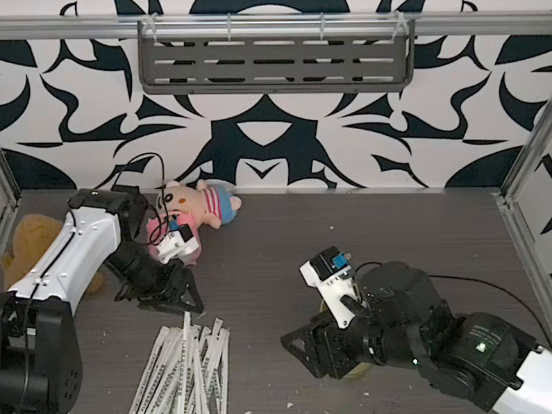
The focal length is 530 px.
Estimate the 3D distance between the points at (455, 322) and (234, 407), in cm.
47.0
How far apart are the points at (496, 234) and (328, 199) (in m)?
0.380
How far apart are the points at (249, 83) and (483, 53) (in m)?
0.463
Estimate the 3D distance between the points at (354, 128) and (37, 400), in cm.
88.0
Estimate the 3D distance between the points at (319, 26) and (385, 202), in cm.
45.5
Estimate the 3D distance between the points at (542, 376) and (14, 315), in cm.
51.8
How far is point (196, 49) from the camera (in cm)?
95.5
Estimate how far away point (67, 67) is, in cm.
101.9
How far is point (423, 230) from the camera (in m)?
1.164
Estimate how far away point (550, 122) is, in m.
1.101
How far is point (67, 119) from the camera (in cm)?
112.1
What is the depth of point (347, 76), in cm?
95.8
